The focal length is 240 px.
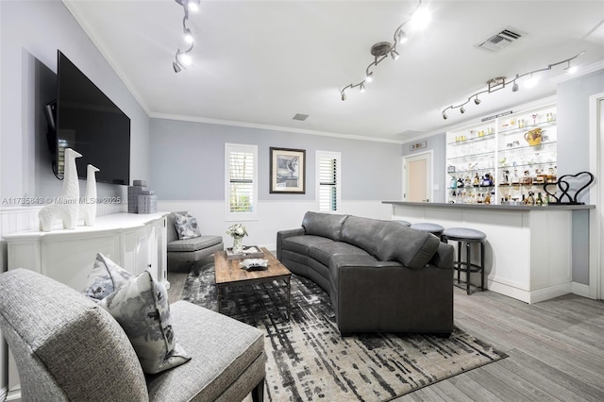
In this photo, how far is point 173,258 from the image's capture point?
133 inches

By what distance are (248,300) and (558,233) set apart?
364 centimetres

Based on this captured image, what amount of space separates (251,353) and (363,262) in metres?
1.19

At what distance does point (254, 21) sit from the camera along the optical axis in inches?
83.6

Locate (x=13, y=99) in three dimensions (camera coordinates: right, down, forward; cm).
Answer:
(-164, -58, 137)

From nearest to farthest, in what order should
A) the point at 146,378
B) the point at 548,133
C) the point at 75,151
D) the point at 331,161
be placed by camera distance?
the point at 146,378, the point at 75,151, the point at 548,133, the point at 331,161

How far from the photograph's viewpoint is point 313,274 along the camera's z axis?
303 cm

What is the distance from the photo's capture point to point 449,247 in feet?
6.32

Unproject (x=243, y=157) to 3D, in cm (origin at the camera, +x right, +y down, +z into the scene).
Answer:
(-119, -90, 494)

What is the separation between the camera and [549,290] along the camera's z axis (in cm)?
272

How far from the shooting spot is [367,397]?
1.37 meters

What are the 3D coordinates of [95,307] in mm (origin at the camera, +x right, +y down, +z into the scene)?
(-510, 263, 598)

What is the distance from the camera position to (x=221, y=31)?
7.36 feet

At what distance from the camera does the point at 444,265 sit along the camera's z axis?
192 cm

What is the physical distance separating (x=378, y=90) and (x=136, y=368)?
3.82 metres

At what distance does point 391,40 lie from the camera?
2.35m

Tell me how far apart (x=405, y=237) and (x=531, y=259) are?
168 centimetres

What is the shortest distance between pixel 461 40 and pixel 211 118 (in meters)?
4.02

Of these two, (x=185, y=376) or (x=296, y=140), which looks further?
(x=296, y=140)

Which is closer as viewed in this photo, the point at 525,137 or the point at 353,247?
the point at 353,247

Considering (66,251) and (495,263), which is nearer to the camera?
(66,251)

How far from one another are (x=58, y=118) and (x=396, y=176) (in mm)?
6417

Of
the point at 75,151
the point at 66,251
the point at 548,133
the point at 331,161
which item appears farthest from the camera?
the point at 331,161
